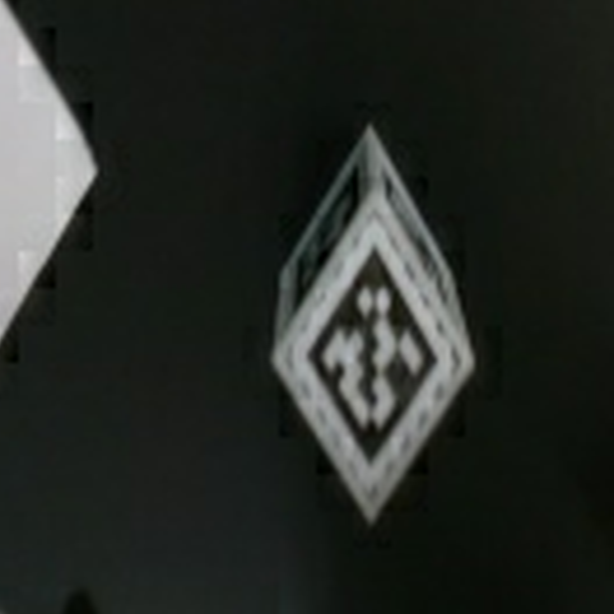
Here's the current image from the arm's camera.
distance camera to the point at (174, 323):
188 mm.
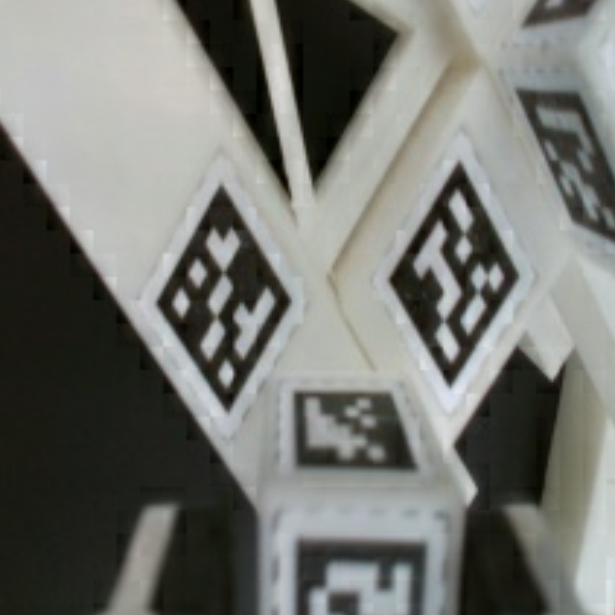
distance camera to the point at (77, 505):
198 mm.
